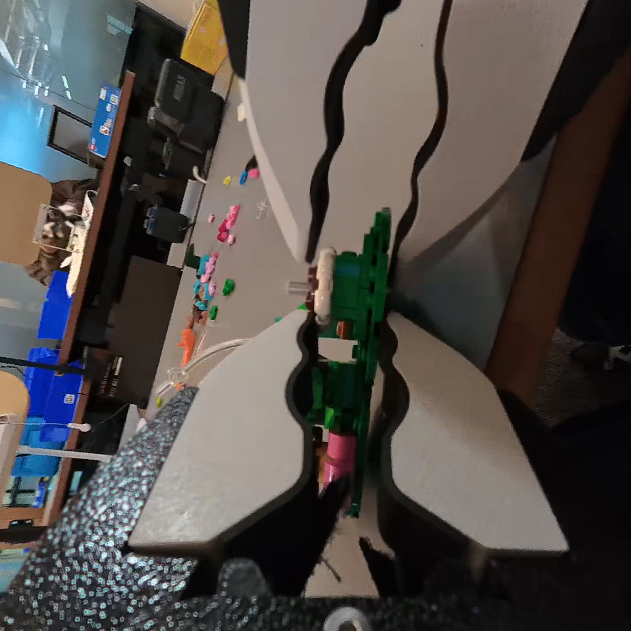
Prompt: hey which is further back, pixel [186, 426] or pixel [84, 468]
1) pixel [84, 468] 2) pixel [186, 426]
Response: 1

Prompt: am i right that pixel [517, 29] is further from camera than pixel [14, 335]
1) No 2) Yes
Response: 1

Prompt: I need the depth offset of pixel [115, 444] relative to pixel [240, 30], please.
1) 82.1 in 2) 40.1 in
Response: 1

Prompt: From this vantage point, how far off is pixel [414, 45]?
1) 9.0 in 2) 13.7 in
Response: 1

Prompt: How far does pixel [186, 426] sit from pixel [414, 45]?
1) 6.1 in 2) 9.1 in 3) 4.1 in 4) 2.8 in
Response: 2

